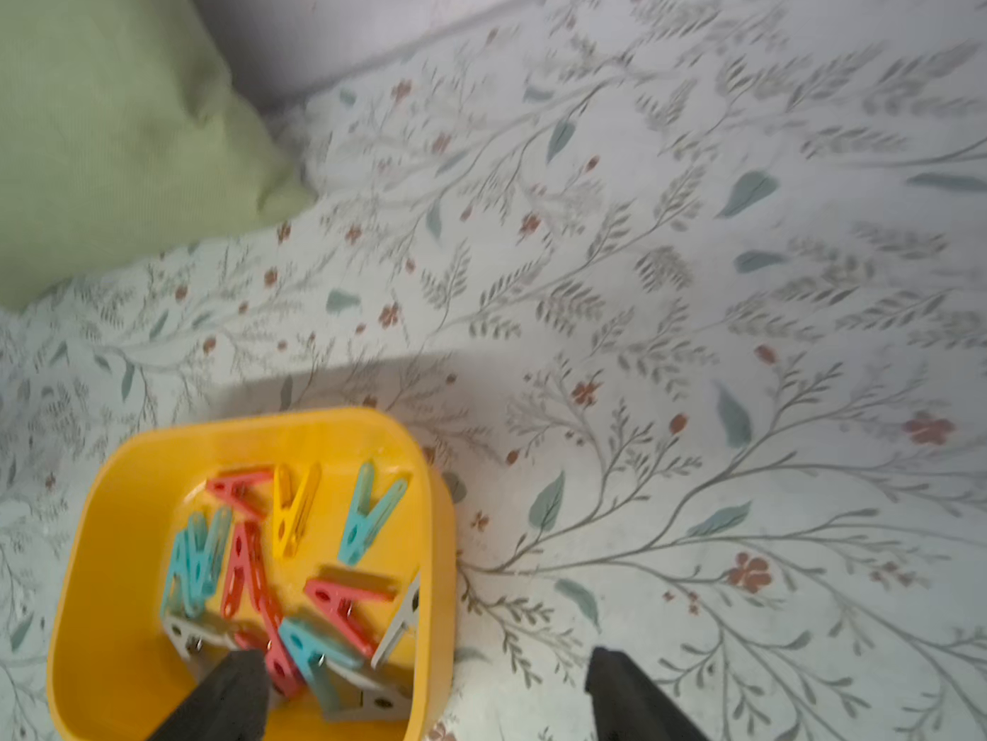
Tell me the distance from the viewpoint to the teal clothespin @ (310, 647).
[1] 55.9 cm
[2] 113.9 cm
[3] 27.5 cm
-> 3
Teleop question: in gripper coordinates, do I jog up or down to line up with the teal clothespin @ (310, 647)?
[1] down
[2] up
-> 1
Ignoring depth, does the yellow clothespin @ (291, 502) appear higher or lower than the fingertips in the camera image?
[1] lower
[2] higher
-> 2
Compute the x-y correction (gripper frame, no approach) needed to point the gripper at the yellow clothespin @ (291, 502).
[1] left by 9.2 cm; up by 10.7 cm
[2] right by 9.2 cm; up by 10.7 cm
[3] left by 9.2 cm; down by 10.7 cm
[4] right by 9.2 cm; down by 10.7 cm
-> 3
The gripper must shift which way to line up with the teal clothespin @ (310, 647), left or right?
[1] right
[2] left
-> 2
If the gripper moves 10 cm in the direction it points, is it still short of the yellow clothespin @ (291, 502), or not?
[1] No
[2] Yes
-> 2
